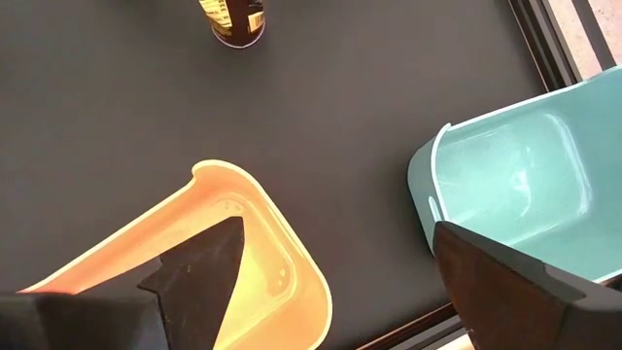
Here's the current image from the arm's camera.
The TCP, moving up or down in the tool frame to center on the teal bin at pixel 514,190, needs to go 6.6 centimeters down.
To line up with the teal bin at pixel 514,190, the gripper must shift right.
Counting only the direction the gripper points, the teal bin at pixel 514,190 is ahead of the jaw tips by 19.0 centimeters.
